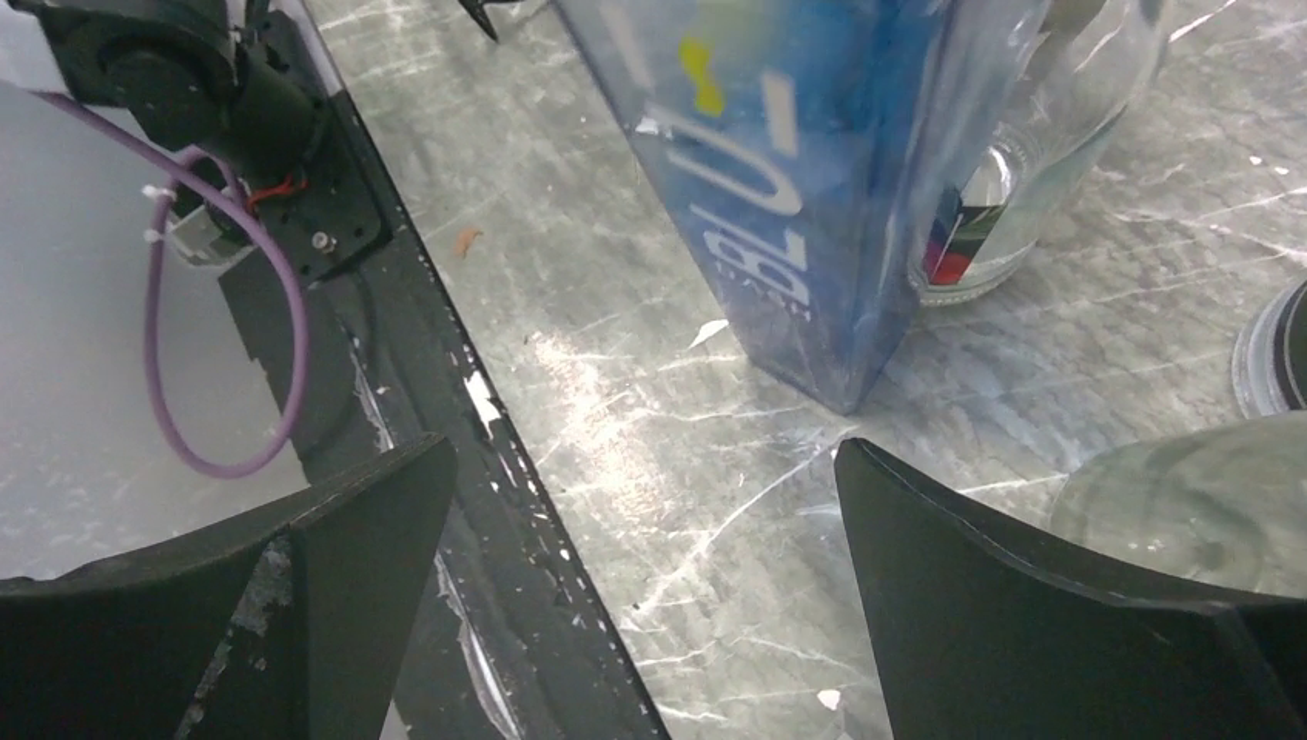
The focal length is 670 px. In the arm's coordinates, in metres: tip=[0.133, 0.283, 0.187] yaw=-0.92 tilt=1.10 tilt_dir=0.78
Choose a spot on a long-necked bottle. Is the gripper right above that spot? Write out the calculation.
Long-necked bottle: at (1096, 60)
Where the gripper would land: (748, 483)
Error right in the image: about 0.117 m
Error up in the image: about 0.106 m
Image right, in the arm's axes = (cos(yaw), sin(yaw)) = (cos(-0.92), sin(-0.92)) = (0.606, -0.796)
Image up, in the arm's axes = (-sin(yaw), cos(yaw)) = (0.796, 0.606)
Move = error right * image right + error up * image up = 0.117 * (0.606, -0.796) + 0.106 * (0.796, 0.606) = (0.155, -0.029) m
Goal = tip + move = (0.133, 0.283) + (0.155, -0.029) = (0.288, 0.254) m
Length of the move = sqrt(0.155^2 + (-0.029)^2) = 0.158 m
Lined up (within 0.02 m)? 0.158 >= 0.02, so no
